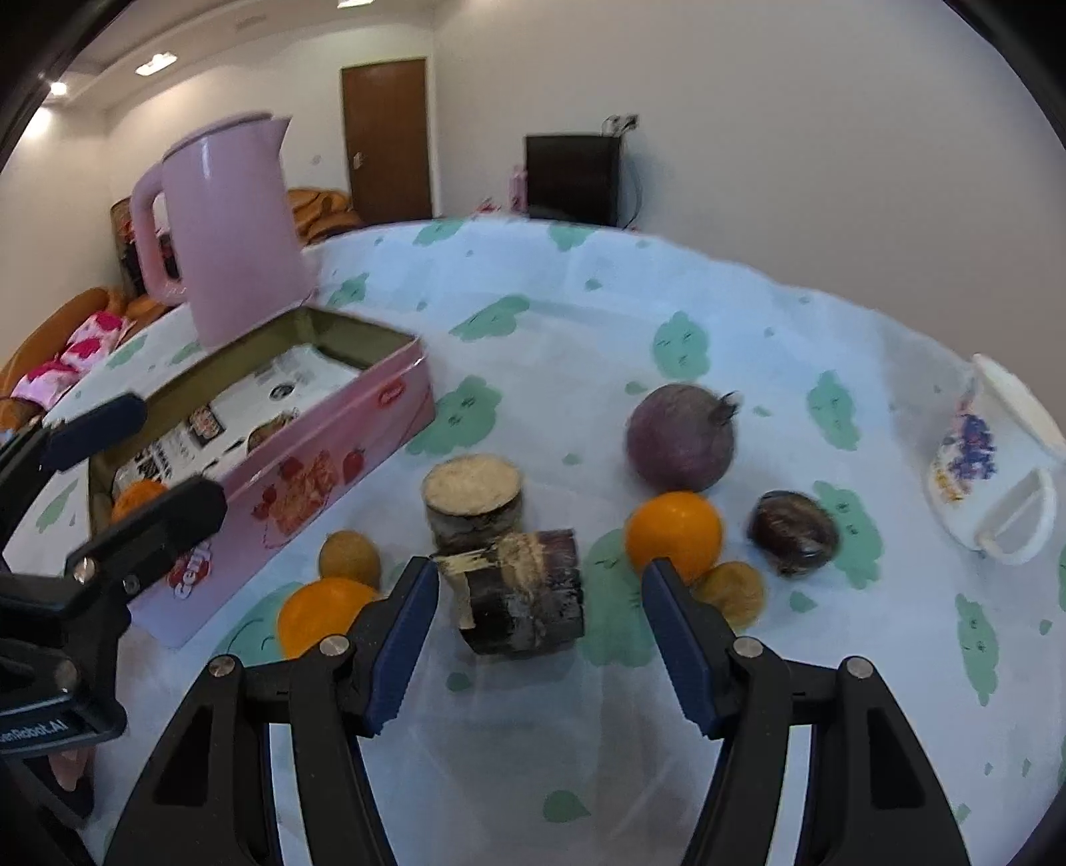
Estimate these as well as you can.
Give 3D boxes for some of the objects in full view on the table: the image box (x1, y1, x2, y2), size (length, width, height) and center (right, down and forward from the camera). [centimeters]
1. dark brown chestnut: [748, 490, 839, 576], [3.7, 3.1, 2.4], [10.5, 4.4, 14.2] cm

